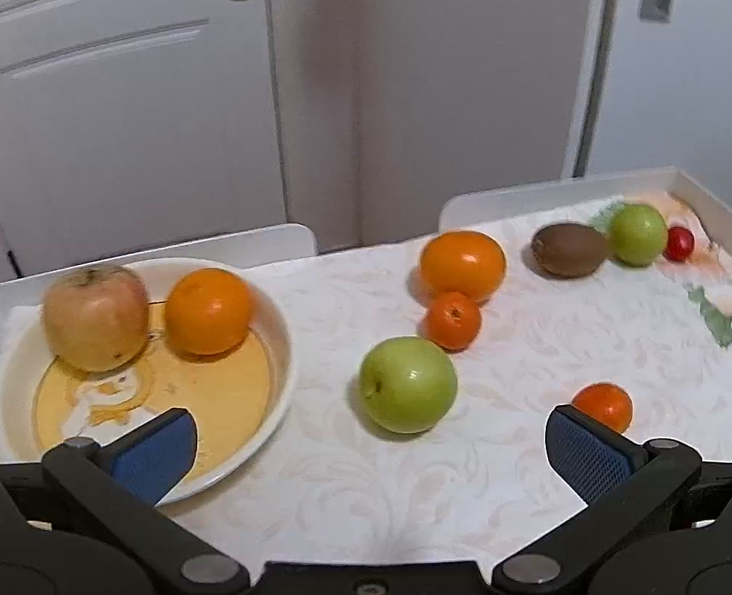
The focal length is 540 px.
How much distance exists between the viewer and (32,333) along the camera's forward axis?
321 millimetres

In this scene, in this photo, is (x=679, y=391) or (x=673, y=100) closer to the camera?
(x=679, y=391)

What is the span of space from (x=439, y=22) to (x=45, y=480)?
0.800 meters

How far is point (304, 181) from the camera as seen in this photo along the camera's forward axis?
136.2cm

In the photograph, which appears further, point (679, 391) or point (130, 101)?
point (130, 101)

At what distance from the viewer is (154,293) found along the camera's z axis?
0.377 metres

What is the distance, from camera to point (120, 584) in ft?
0.179

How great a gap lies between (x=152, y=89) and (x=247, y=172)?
12.59 inches

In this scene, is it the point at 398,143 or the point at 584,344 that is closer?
the point at 584,344

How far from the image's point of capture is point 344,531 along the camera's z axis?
26.1cm

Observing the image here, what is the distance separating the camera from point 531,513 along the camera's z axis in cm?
26.5

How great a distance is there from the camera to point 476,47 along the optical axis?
650mm

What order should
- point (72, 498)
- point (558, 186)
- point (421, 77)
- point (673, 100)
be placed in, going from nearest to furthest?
1. point (72, 498)
2. point (558, 186)
3. point (673, 100)
4. point (421, 77)

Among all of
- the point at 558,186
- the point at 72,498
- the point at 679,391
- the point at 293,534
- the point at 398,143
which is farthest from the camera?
the point at 398,143

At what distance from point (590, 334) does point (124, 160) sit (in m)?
1.140

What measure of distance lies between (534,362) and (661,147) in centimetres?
39.4

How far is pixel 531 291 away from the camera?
40.0 cm

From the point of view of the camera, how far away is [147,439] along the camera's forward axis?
117 millimetres

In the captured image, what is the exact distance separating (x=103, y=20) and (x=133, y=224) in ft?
1.717

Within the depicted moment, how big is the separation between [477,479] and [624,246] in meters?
0.243

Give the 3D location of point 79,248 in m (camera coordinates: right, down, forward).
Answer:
(-0.742, -0.124, 1.269)

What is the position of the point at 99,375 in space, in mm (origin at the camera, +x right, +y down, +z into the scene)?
(-177, 52, 329)

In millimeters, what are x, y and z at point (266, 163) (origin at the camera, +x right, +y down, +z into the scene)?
(-244, -328, 1295)
